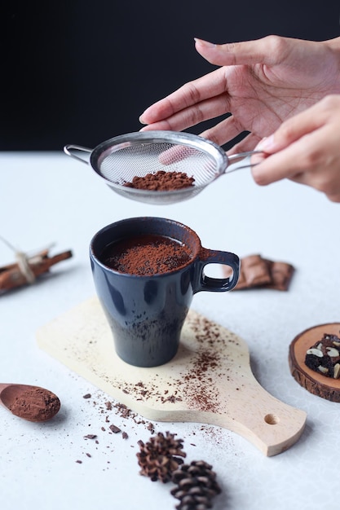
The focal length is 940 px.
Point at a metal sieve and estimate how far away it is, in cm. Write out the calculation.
Pixel: (156, 159)
Endpoints: (65, 152), (249, 164)
Span in pixels = sqrt((249 - 65)^2 + (164 - 152)^2) = 184 px
True span: about 14.7 cm
Depth = focal length * true span / span in pixels = 940 * 14.7 / 184 = 75.1 cm
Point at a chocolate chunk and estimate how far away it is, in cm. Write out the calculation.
Pixel: (262, 274)
Endpoints: (223, 271), (292, 275)
Span in pixels = sqrt((292 - 223)^2 + (275 - 271)^2) = 69 px
True span: about 6.1 cm
Depth = focal length * true span / span in pixels = 940 * 6.1 / 69 = 83.1 cm
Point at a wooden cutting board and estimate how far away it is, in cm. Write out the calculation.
Pixel: (181, 380)
Endpoints: (39, 328), (303, 424)
Span in pixels = sqrt((303 - 39)^2 + (424 - 328)^2) = 281 px
True span: about 21.5 cm
Depth = focal length * true span / span in pixels = 940 * 21.5 / 281 = 71.9 cm
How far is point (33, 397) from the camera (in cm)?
69.8
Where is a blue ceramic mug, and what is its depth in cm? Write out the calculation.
Pixel: (153, 293)
Endpoints: (125, 360), (179, 223)
Span in pixels = sqrt((179 - 125)^2 + (360 - 223)^2) = 147 px
True span: about 11.1 cm
Depth = focal length * true span / span in pixels = 940 * 11.1 / 147 = 71.0 cm
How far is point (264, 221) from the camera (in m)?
0.95
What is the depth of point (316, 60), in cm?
75.5
